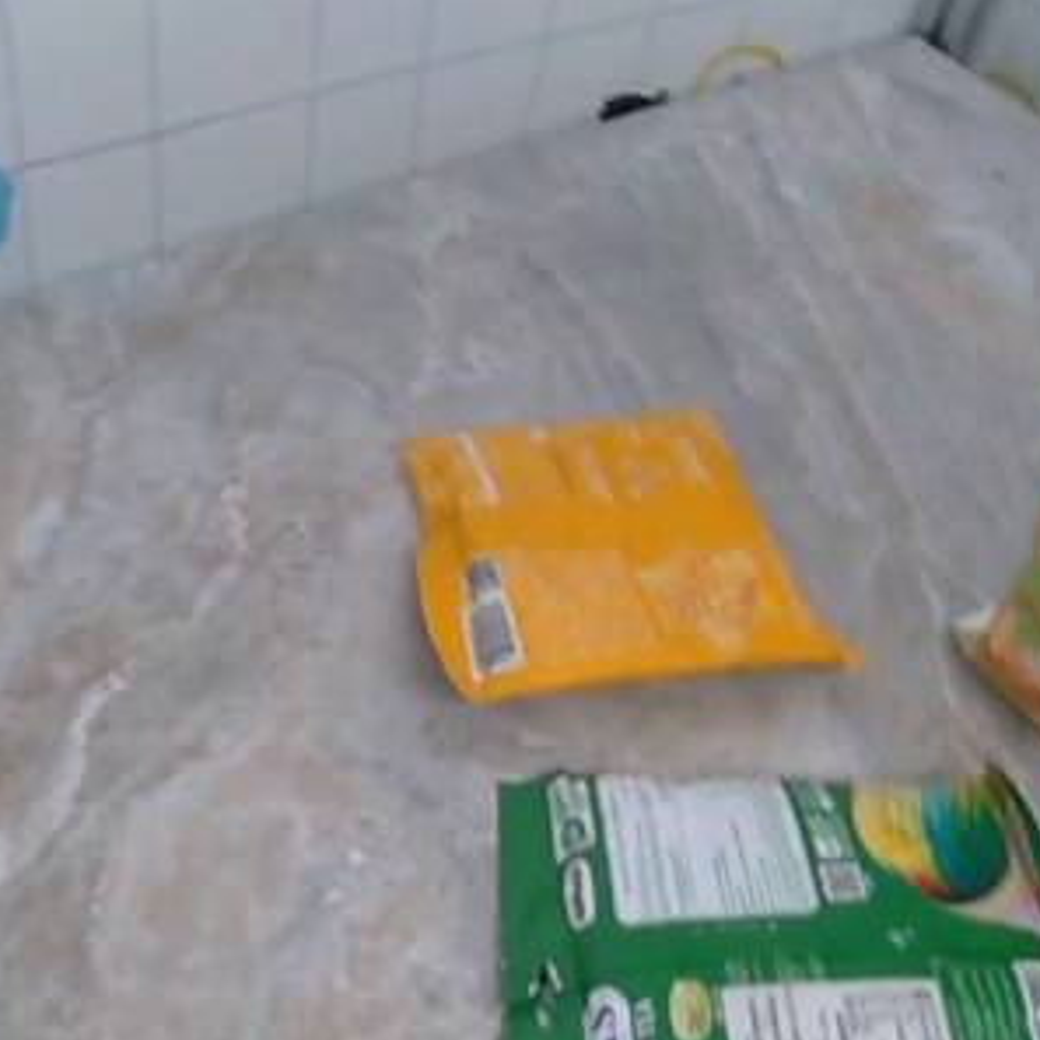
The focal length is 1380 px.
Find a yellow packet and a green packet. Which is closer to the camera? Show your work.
Yellow packet: at (593, 555), depth ≈ 47.4 cm
Green packet: at (765, 975), depth ≈ 37.7 cm
Compare the depths: 37.7 < 47.4
Closer to the camera: green packet
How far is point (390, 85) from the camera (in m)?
0.638
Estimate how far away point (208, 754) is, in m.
0.434
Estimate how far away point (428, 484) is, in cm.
50.0
